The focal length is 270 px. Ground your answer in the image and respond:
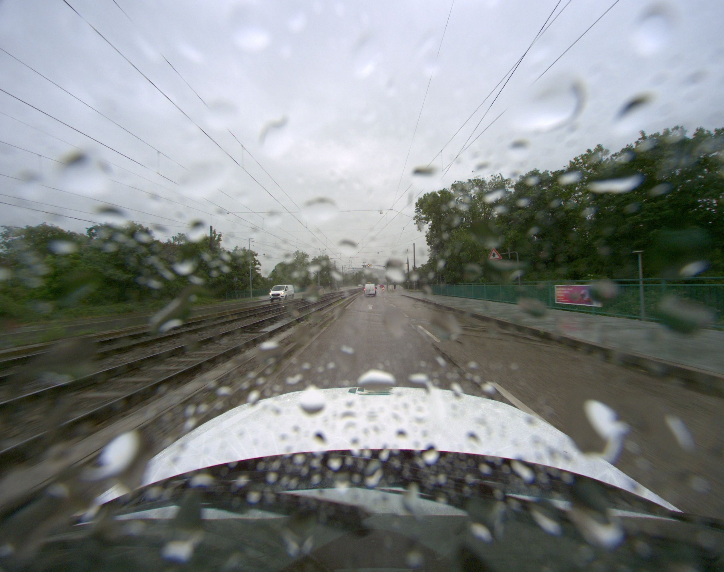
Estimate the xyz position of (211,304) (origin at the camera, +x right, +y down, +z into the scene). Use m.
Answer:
(-15.80, 1.97, 27.44)

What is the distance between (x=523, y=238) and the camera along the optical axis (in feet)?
120

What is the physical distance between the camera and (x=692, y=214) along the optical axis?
21.4 m

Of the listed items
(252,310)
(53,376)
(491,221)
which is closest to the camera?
(53,376)

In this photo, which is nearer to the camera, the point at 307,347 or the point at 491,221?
the point at 307,347

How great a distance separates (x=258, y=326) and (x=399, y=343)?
6675 millimetres

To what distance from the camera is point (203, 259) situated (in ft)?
123

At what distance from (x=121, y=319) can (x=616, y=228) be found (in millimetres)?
38853

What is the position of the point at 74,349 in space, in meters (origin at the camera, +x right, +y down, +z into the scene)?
(-7.83, 1.73, 7.25)

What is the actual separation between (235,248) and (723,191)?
52469 mm

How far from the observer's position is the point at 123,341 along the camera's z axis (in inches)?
334

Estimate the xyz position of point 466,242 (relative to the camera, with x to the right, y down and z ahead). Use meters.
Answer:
(9.91, -4.11, 27.08)

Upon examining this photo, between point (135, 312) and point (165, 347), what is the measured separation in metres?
15.6

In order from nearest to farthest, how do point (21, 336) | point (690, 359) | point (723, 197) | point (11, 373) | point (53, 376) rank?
1. point (690, 359)
2. point (53, 376)
3. point (11, 373)
4. point (21, 336)
5. point (723, 197)

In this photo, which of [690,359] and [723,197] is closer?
[690,359]

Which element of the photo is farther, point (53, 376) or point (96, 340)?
point (96, 340)

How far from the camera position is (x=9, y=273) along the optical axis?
3906 cm

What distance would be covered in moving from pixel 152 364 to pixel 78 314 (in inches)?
606

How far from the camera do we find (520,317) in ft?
33.6

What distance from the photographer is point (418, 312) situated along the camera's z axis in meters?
15.1

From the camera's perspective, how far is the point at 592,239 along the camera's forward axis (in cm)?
2701

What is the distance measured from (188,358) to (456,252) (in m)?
26.1

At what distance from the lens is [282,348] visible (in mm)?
5977
